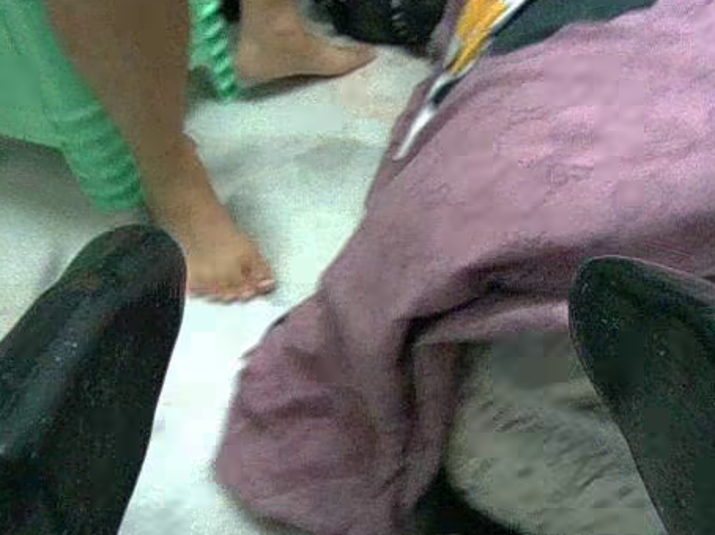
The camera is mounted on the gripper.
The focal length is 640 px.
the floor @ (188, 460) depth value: 25.2 in
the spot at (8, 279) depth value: 31.8 in
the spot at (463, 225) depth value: 9.1 in
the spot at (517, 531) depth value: 14.1 in
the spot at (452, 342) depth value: 10.1 in
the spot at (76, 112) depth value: 29.9 in
